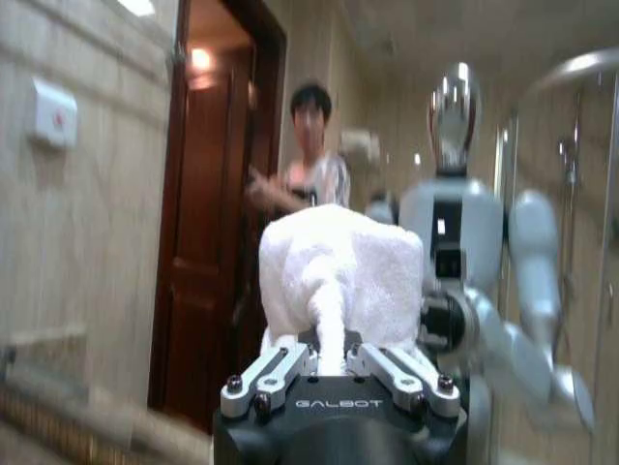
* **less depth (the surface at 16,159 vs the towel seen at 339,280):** the towel seen at 339,280
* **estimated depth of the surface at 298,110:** 138.8 centimetres
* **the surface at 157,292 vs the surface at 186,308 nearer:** the surface at 157,292
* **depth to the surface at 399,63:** 218.2 centimetres
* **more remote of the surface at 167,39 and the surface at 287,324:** the surface at 167,39
